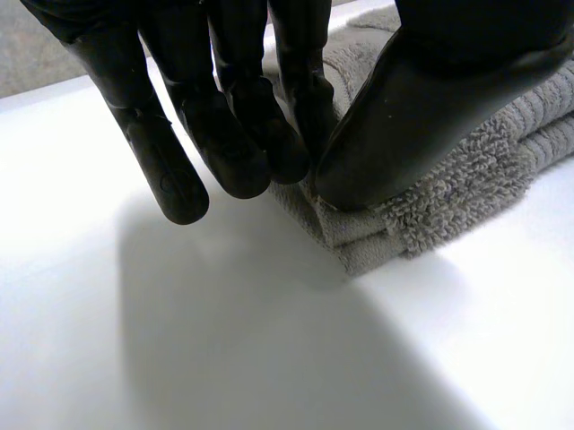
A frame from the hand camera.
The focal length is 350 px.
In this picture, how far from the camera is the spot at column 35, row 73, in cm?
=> 53.5 centimetres
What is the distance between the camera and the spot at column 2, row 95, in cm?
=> 53.3 centimetres
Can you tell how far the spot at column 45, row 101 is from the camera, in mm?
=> 435 millimetres
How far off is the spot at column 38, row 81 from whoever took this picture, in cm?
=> 54.0 centimetres
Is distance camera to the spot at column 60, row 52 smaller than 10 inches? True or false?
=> false
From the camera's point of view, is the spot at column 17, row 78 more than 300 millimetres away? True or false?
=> true
